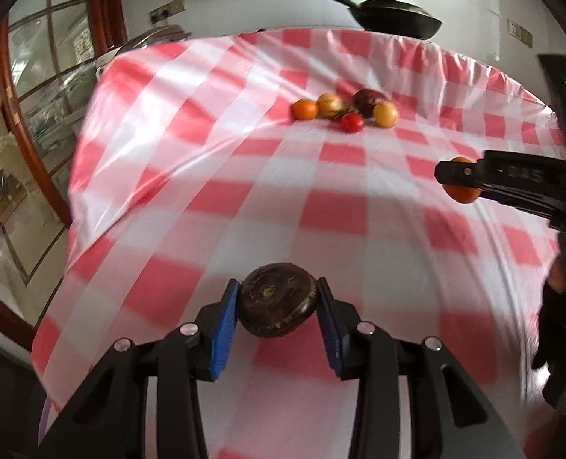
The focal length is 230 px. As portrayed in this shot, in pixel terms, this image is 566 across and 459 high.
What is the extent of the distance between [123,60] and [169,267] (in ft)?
0.804

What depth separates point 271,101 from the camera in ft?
1.082

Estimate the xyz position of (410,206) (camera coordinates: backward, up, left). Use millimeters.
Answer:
(-197, 21, -122)

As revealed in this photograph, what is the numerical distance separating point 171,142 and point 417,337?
1.011 ft

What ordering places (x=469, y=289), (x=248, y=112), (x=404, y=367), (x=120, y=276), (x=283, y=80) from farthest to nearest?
(x=283, y=80), (x=248, y=112), (x=120, y=276), (x=469, y=289), (x=404, y=367)

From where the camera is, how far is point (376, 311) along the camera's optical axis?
13.2cm

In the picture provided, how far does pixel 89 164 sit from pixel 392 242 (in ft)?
0.987

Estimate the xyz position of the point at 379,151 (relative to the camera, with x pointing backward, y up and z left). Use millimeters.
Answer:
(-277, 104, -128)

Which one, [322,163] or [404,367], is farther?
[322,163]

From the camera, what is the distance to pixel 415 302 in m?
0.132

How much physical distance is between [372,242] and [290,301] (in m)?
0.102

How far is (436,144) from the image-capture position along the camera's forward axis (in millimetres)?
298

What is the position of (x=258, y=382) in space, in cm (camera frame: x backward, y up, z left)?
(-10.8, -8.5, 1.3)

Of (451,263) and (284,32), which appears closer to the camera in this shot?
(451,263)

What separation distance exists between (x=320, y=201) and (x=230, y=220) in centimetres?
8.2

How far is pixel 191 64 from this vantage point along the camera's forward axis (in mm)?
242

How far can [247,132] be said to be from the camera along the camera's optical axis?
1.067ft

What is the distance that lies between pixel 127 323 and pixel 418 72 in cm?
54.0

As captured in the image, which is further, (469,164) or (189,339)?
(469,164)

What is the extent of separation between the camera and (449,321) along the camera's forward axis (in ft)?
0.386

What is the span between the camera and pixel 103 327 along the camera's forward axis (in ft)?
0.413

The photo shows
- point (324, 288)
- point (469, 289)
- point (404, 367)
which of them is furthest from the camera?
point (469, 289)

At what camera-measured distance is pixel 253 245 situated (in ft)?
0.580
